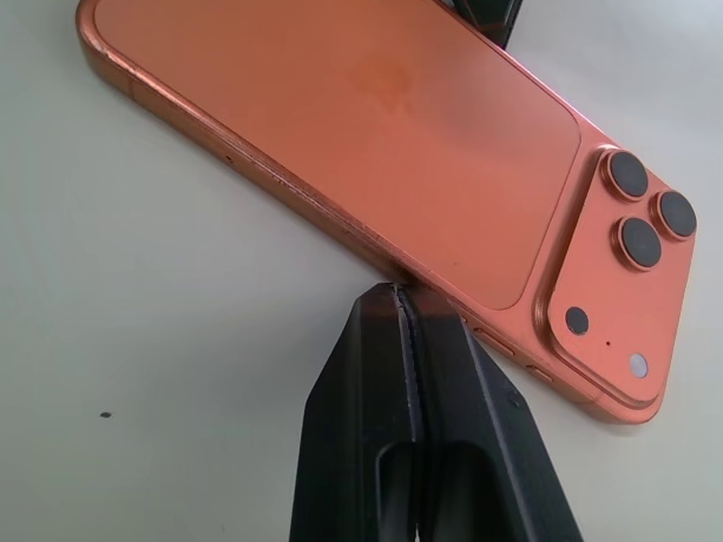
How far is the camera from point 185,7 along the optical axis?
0.09 metres

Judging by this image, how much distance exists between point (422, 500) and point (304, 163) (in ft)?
0.21

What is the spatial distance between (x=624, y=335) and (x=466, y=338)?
6.2 cm

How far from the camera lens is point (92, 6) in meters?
0.09

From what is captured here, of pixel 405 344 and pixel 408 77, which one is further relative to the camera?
pixel 408 77

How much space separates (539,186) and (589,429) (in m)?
0.06

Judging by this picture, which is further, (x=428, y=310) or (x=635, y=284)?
(x=635, y=284)

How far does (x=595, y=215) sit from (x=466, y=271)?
43 mm

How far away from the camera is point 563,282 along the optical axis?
107 millimetres

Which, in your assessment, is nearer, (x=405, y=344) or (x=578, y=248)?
(x=405, y=344)

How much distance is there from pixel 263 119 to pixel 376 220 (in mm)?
30

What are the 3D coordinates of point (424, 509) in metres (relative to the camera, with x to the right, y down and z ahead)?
(0.008, 0.032, 0.061)

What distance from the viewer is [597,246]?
0.12m

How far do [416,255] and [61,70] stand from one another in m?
0.08

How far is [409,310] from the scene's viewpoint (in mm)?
77

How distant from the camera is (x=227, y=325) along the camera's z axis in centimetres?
9.1

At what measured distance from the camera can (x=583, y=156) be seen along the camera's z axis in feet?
0.40

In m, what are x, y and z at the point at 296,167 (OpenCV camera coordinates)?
(-0.013, -0.020, 0.092)

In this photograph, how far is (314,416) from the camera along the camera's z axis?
6.3 centimetres

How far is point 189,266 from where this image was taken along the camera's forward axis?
0.09 metres

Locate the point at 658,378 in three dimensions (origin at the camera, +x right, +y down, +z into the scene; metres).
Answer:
(0.072, 0.026, 0.113)
